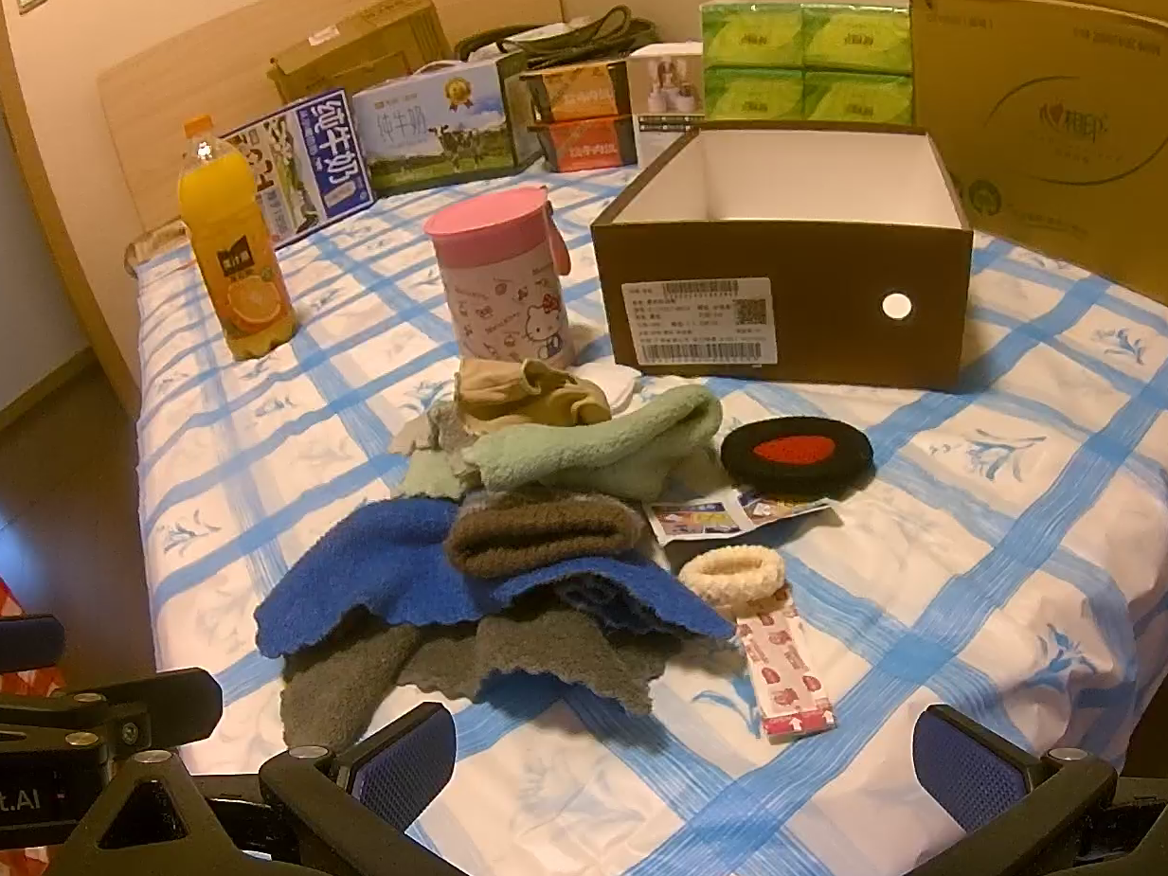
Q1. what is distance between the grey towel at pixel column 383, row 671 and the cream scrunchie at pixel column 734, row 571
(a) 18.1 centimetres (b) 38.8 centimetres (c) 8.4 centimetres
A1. (a)

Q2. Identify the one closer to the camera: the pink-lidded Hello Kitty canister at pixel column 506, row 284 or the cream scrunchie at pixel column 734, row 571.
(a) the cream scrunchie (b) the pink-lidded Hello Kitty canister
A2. (a)

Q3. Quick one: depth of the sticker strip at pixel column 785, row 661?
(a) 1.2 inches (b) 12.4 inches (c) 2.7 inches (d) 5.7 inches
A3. (b)

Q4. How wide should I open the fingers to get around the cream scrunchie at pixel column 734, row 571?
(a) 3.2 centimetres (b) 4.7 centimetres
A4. (b)

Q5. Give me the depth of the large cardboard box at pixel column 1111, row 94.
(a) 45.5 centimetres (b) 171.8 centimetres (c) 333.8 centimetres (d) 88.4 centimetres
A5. (a)

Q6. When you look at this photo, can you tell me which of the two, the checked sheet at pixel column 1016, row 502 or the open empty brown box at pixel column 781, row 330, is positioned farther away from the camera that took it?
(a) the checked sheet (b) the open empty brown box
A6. (b)

